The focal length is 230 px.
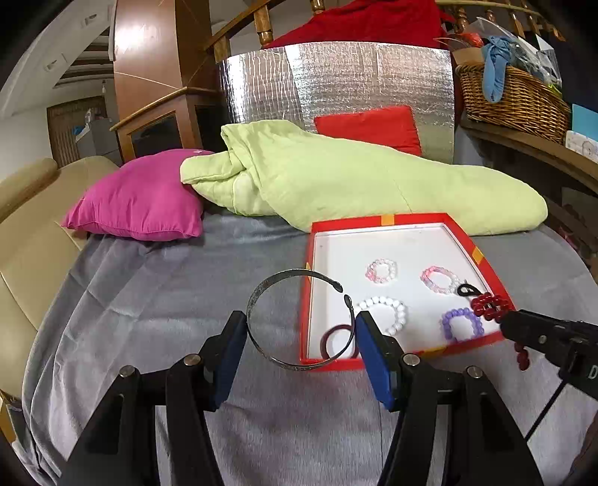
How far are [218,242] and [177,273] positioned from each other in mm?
125

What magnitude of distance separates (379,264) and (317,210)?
0.15 metres

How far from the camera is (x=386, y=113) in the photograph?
2.418ft

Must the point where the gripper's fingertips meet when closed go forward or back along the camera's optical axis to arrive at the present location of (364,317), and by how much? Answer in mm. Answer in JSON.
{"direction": "back", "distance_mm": 19}

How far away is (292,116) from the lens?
83.1cm

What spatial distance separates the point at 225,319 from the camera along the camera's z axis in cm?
29.1

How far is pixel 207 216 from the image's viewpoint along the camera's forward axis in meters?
0.50

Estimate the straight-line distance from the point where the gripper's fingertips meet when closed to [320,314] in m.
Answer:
0.16

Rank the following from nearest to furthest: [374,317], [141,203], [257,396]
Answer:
[257,396]
[374,317]
[141,203]

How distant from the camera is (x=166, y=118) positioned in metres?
0.66

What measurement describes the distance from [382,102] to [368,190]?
67.2cm

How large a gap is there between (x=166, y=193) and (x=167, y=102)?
20.61 inches

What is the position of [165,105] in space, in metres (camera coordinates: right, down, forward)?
(-0.508, -0.578, 0.623)

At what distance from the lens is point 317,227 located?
1.361ft

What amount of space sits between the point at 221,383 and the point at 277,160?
1.291ft

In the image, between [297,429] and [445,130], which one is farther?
[445,130]

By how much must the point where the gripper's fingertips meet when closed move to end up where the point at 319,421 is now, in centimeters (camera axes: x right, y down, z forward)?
(1.9, 11.7, 4.0)

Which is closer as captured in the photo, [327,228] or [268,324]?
[268,324]

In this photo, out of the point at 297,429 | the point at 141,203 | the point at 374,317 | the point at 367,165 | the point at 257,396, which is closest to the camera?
the point at 297,429

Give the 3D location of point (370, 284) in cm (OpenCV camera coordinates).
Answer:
(9.8, 3.8, 30.4)

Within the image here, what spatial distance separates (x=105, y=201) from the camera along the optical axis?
0.38 meters

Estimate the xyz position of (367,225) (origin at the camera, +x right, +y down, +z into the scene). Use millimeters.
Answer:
(125, -56, 404)

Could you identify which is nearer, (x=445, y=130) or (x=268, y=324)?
(x=268, y=324)

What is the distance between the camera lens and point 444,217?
368 millimetres

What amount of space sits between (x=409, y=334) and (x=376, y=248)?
6.59 inches

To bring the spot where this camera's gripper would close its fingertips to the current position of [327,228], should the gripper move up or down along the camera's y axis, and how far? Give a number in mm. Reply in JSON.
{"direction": "up", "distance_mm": 86}

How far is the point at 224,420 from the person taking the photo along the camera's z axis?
0.575 feet
